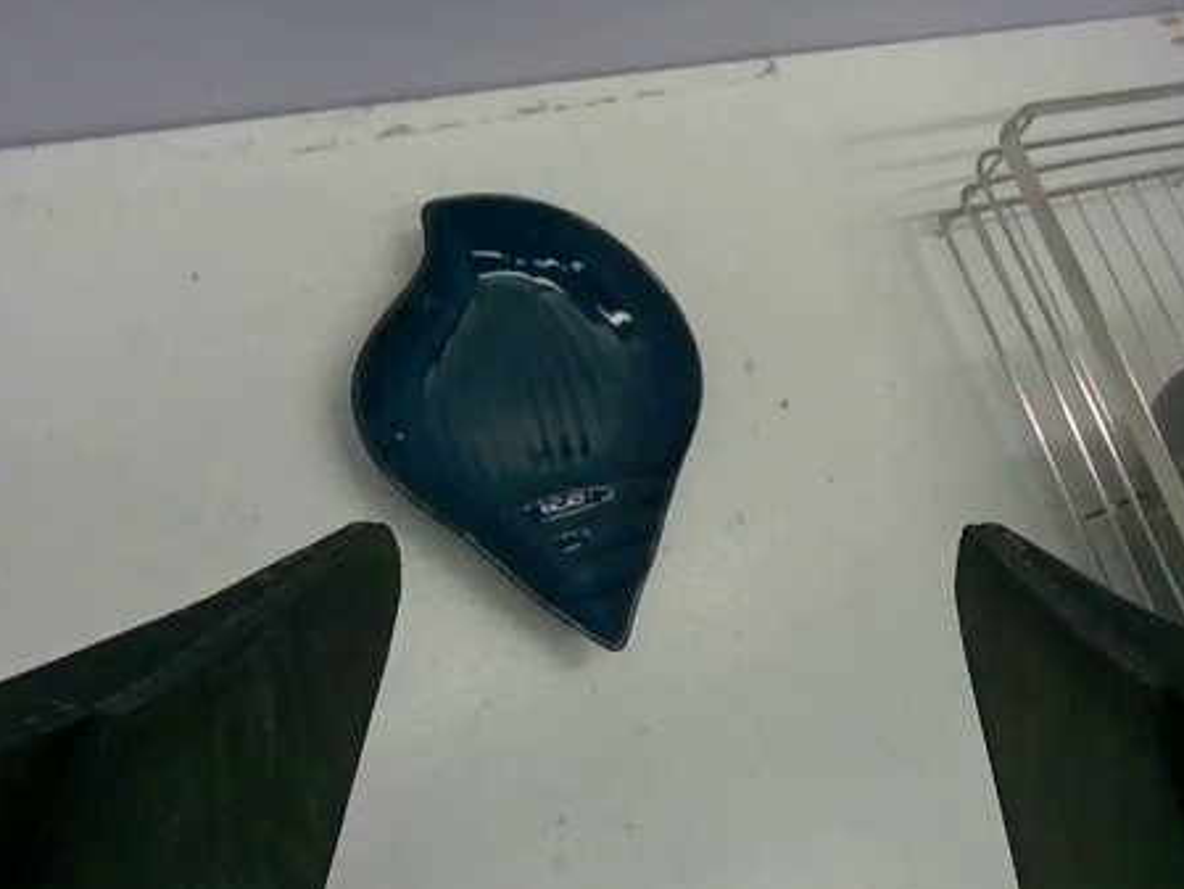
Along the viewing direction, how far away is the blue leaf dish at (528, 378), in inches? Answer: 17.9 in
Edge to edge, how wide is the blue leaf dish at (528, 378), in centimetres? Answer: 14.4 cm
